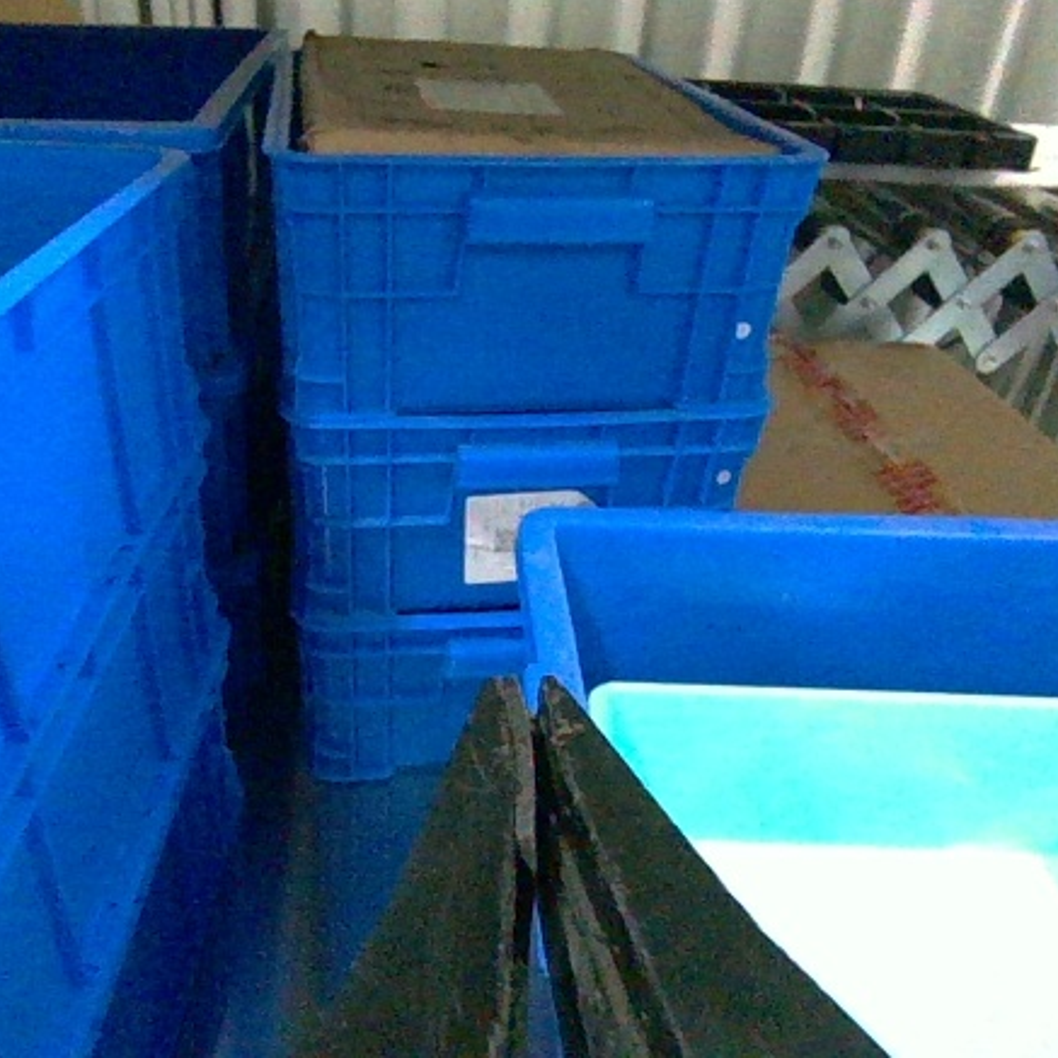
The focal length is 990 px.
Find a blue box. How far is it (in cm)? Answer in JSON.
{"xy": [451, 282], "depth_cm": 56.2}
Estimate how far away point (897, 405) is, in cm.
95.4
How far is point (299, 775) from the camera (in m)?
0.778
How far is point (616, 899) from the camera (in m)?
0.072
